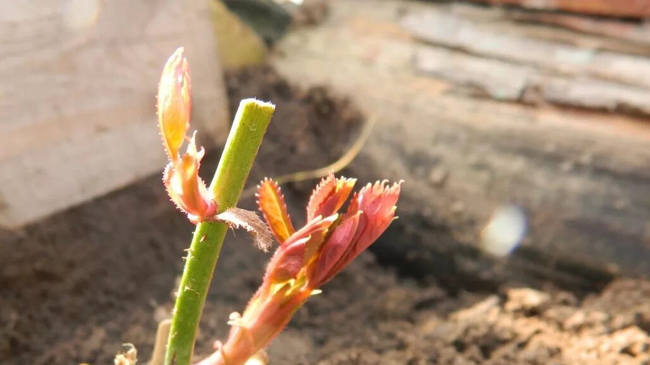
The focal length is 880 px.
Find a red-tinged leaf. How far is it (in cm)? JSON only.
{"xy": [174, 103], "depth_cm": 15.7}
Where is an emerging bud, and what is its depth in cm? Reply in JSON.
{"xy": [299, 264], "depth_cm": 16.7}
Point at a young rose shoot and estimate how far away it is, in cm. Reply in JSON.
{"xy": [261, 311], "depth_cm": 17.7}
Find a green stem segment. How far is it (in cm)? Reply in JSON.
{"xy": [186, 318], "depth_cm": 18.1}
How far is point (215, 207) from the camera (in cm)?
16.4
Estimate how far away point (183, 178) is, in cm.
15.6
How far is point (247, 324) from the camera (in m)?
0.18
